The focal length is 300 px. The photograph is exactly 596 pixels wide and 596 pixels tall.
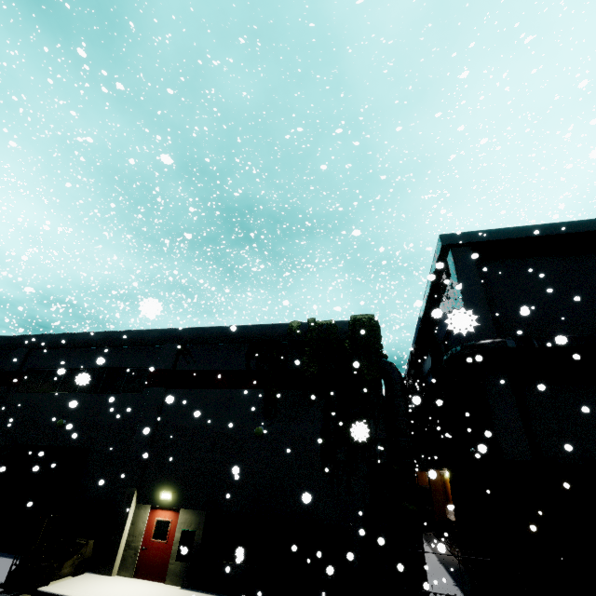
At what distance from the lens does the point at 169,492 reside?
13117 millimetres

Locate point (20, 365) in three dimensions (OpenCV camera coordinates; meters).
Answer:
(-17.56, 4.28, 18.89)

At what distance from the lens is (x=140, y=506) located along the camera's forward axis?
1321 cm

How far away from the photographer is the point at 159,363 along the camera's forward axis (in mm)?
16469

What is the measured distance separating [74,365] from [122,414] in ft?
17.6

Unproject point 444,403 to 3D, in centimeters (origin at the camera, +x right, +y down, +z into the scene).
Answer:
(1047, 754, 2127)

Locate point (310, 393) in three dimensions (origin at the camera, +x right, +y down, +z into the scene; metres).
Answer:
(0.57, 4.36, 13.61)

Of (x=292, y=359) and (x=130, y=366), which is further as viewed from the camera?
(x=130, y=366)

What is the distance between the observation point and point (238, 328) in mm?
16453

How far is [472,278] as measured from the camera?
48.7 ft

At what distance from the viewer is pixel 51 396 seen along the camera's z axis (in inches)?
680

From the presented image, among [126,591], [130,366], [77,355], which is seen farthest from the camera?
[77,355]

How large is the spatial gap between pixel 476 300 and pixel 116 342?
19944 mm

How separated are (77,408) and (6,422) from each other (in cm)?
473

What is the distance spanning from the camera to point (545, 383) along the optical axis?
12.4 m

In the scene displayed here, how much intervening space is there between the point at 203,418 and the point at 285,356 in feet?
16.3

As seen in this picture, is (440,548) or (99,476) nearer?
(440,548)

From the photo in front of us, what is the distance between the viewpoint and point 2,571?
11.7 meters

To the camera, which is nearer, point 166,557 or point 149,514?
point 166,557

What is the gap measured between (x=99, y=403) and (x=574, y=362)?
2298cm

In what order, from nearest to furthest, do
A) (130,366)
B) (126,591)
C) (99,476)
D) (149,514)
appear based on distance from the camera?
(126,591) < (149,514) < (99,476) < (130,366)

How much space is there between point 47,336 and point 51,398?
455 centimetres
